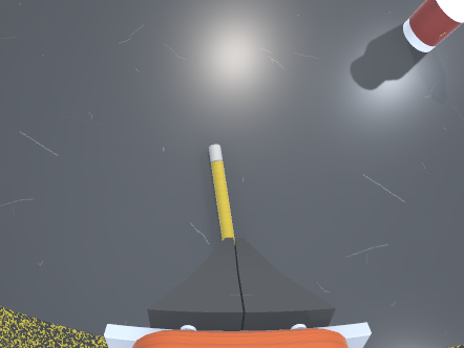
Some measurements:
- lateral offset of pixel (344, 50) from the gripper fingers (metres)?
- I'd say 0.123 metres to the right.
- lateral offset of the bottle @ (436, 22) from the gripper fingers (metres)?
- I'd say 0.221 metres to the right.
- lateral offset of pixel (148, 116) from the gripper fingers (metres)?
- I'd say 0.068 metres to the left.
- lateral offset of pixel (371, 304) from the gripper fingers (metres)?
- I'd say 0.134 metres to the right.
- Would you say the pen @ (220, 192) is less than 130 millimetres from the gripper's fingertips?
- Yes.
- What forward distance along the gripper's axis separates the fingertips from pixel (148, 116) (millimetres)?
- Still 141 millimetres.
